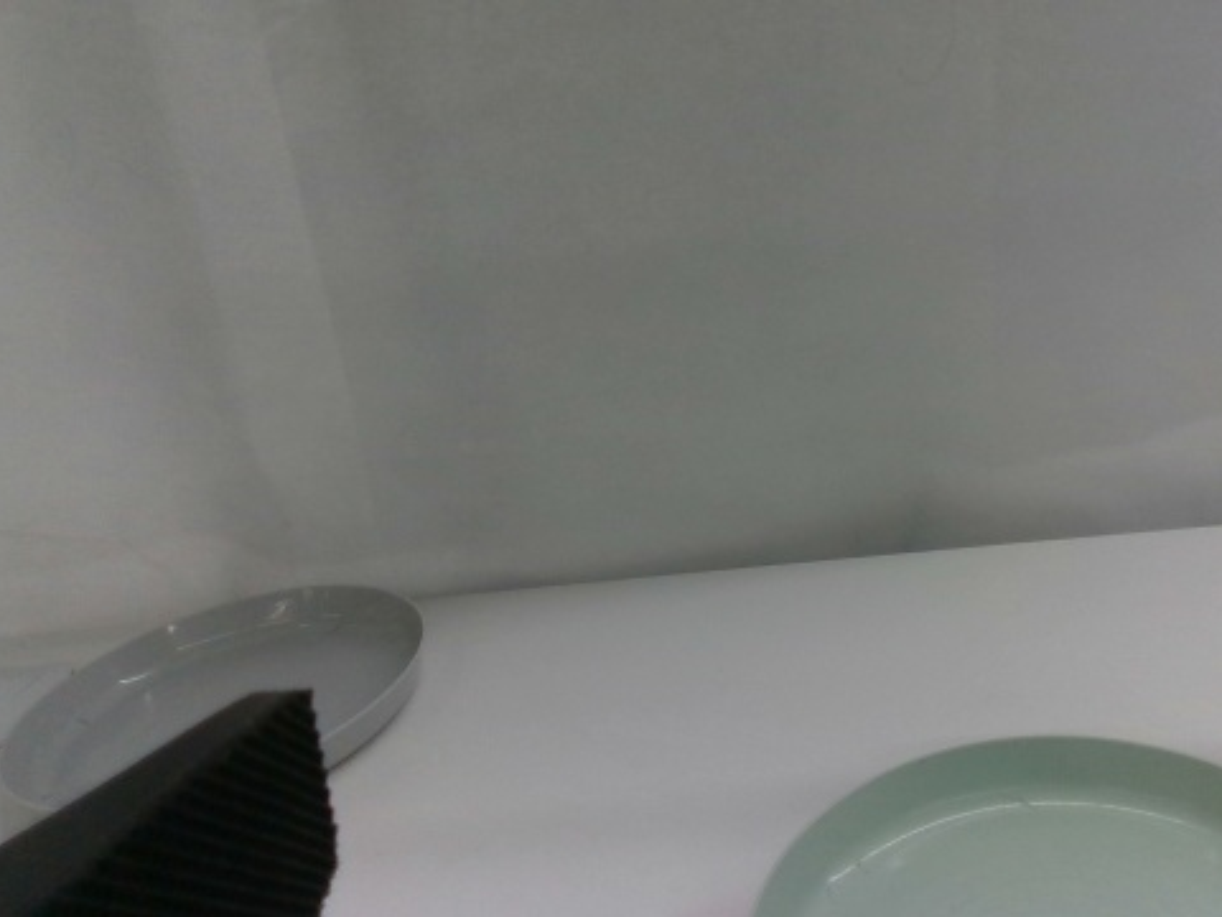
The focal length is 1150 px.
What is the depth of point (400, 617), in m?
0.601
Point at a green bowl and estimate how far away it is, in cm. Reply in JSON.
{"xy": [1045, 829], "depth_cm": 39.6}
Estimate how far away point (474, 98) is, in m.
0.552
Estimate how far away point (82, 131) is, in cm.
55.8
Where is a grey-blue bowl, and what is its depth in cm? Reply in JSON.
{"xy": [204, 686], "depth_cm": 59.0}
